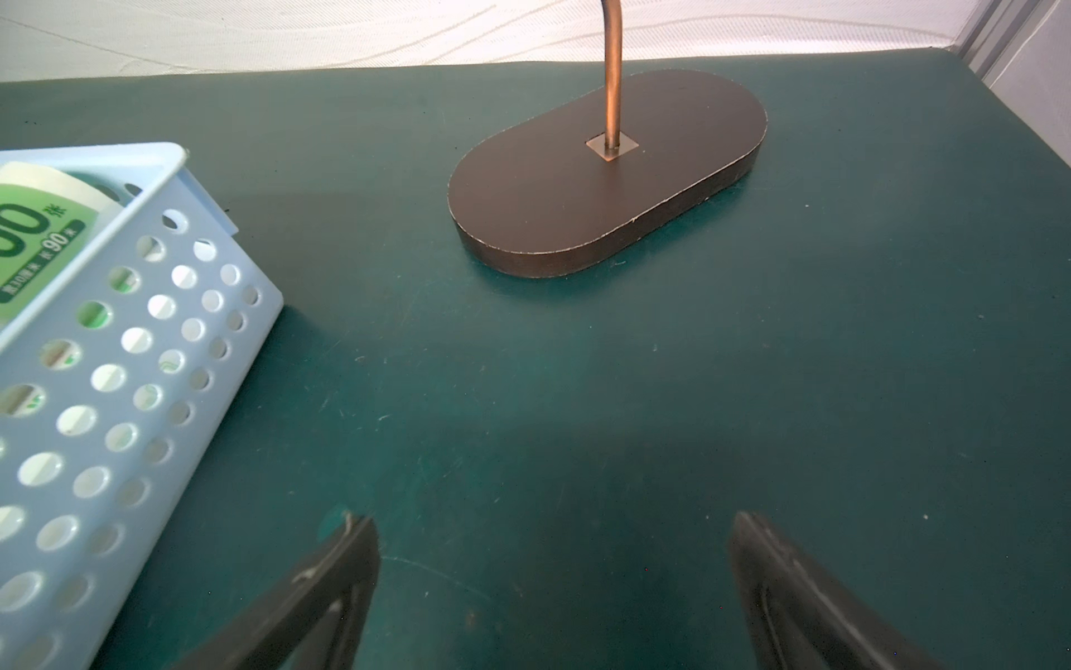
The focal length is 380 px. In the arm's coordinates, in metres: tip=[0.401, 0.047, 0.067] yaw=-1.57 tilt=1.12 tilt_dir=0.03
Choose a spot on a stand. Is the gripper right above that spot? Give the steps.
Stand: at (580, 191)
Spot straight below the gripper: (568, 575)
Offset right in the picture ≈ 0.014 m
Offset up in the picture ≈ 0.187 m
Picture right, in the arm's axes = (cos(yaw), sin(yaw)) = (cos(-1.57), sin(-1.57)) = (0.001, -1.000)
Picture up, in the arm's axes = (-sin(yaw), cos(yaw)) = (1.000, 0.001)
Move = offset right × picture right + offset up × picture up = 0.014 × (0.001, -1.000) + 0.187 × (1.000, 0.001) = (0.187, -0.014) m
New position = tip + move = (0.401, 0.047) + (0.187, -0.014) = (0.588, 0.033) m
Length of the move = √(0.187² + (-0.014)²) = 0.188 m
Lined up (within 0.02 m)? 0.188 ≥ 0.02, so no
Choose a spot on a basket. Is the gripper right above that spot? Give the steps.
Basket: at (99, 156)
Spot straight below the gripper: (568, 575)
Offset right in the picture ≈ -0.200 m
Offset up in the picture ≈ 0.137 m
Picture right, in the arm's axes = (cos(yaw), sin(yaw)) = (cos(-1.57), sin(-1.57)) = (0.001, -1.000)
Picture up, in the arm's axes = (-sin(yaw), cos(yaw)) = (1.000, 0.001)
Move = offset right × picture right + offset up × picture up = -0.200 × (0.001, -1.000) + 0.137 × (1.000, 0.001) = (0.137, 0.200) m
New position = tip + move = (0.401, 0.047) + (0.137, 0.200) = (0.538, 0.247) m
Length of the move = √(0.137² + 0.200²) = 0.242 m
Lined up (within 0.02 m)? 0.242 ≥ 0.02, so no
